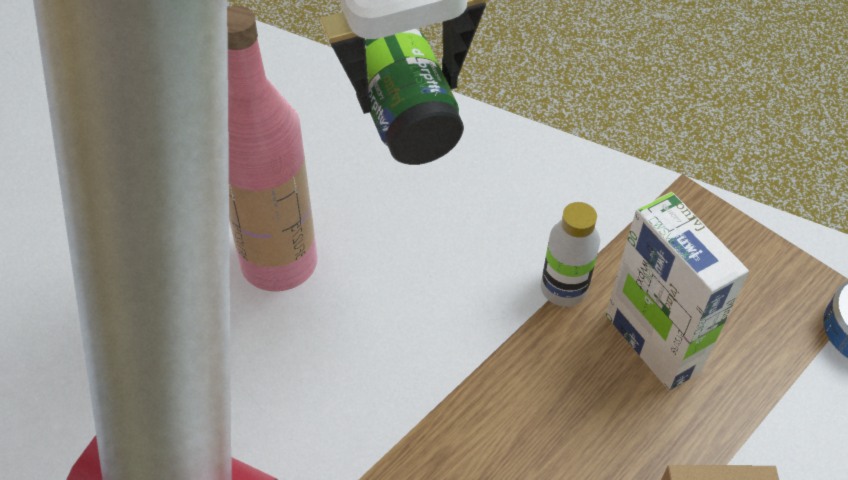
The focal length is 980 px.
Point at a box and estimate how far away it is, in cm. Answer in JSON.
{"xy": [673, 289], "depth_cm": 79.7}
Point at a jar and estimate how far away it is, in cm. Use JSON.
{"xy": [411, 99], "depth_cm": 74.8}
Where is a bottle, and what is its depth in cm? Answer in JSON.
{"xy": [571, 255], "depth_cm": 86.7}
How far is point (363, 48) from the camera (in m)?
0.71
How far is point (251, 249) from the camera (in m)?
0.89
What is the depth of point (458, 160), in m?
1.04
